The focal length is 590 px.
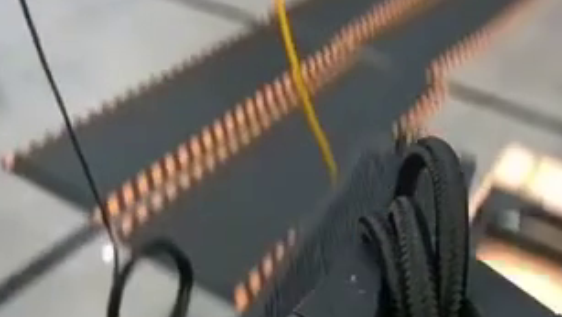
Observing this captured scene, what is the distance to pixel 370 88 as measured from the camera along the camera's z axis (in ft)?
8.29

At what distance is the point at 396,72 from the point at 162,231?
4.391ft

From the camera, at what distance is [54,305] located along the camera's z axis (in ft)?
5.33

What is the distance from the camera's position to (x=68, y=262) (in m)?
1.74

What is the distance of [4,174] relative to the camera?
6.748 ft

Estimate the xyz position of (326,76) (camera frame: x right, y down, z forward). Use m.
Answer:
(0.206, -0.360, 2.609)

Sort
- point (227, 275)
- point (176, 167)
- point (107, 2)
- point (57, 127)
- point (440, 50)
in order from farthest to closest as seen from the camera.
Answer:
point (107, 2) → point (440, 50) → point (57, 127) → point (176, 167) → point (227, 275)

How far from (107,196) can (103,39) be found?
1128 millimetres

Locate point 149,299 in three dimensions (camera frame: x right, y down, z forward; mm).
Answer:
(-341, 371, 1598)

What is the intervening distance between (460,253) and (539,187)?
650mm

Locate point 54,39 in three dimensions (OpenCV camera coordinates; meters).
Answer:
(-1.020, -0.539, 2.829)

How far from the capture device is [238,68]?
8.620 ft

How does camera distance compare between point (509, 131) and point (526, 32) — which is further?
point (526, 32)

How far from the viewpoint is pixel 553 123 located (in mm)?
2333

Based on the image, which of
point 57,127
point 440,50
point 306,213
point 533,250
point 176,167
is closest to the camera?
point 533,250

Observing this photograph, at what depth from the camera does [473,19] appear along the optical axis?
3.10 m

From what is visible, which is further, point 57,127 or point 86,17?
point 86,17

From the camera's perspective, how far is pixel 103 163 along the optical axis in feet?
6.90

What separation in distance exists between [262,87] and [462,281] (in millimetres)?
2454

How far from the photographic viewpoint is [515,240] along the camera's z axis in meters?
0.60

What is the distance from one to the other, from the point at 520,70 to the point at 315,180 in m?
1.29

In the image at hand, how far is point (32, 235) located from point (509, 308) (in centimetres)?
192.9
